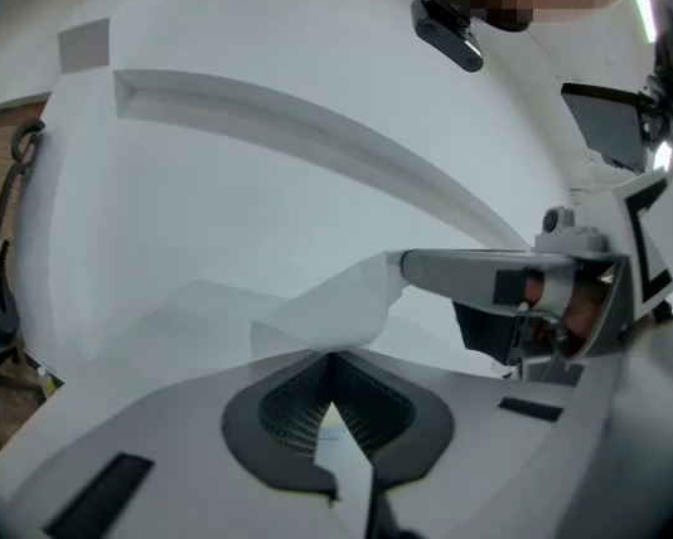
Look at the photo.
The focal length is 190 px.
If you measured straight from the surface at (461, 173) to the surface at (460, 212) with a ruler, what would you get?
1: 301 mm
2: 176 mm
1
How far do you reckon the surface at (153, 232) is from the surface at (311, 161)?
1: 340 mm
2: 717 mm
3: 1511 mm
2
distance camera the surface at (202, 233)
1: 1168 mm
2: 634 mm
2
Find the distance between the surface at (179, 271) and the surface at (352, 87).
1: 1002 mm
2: 495 mm
1
How far from the camera would you say the surface at (179, 271) is?
1: 629 mm
2: 1087 mm
1
Is the surface at (311, 161) in excess of 1200 mm from the lens?
1: No
2: Yes
1
